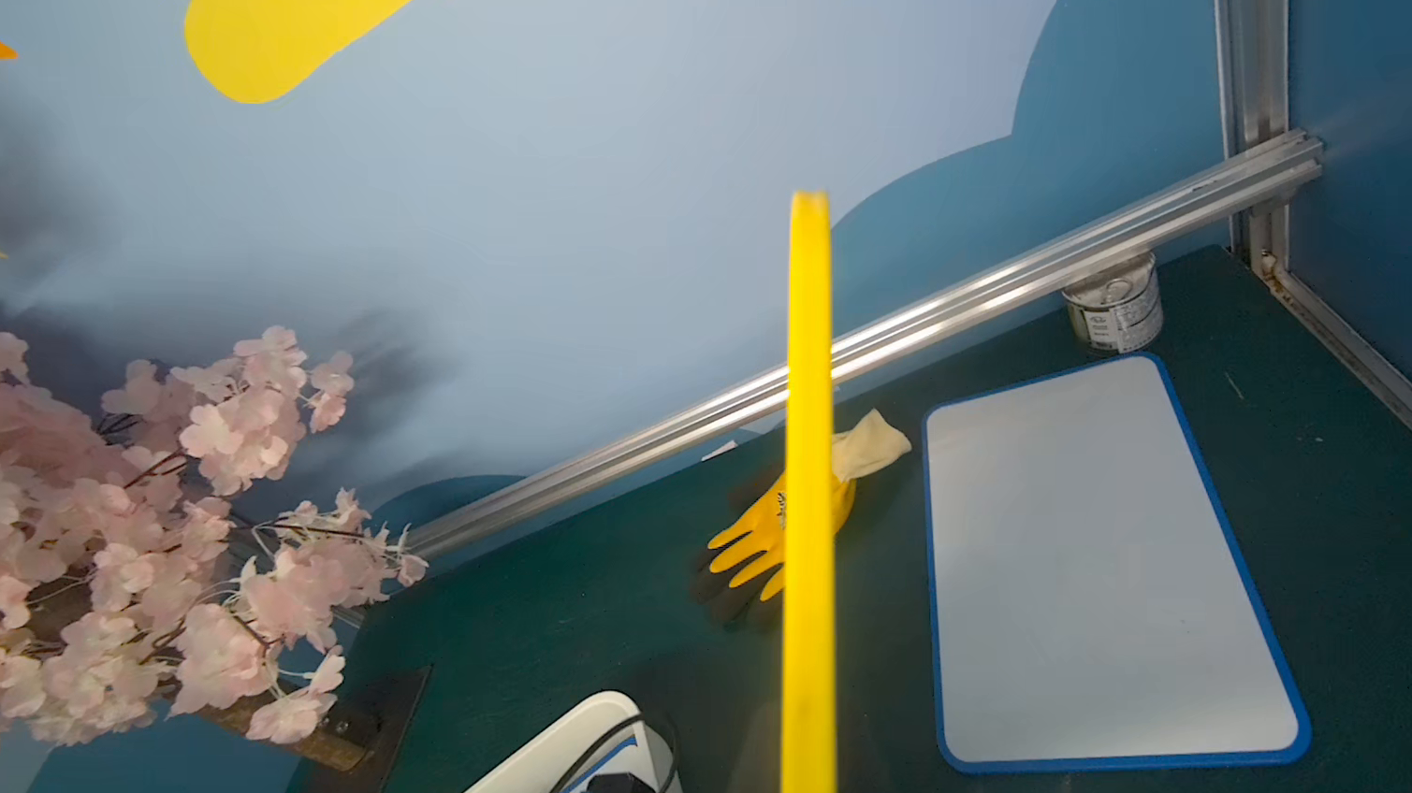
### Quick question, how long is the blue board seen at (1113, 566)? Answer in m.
0.311

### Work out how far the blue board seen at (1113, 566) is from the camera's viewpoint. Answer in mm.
459

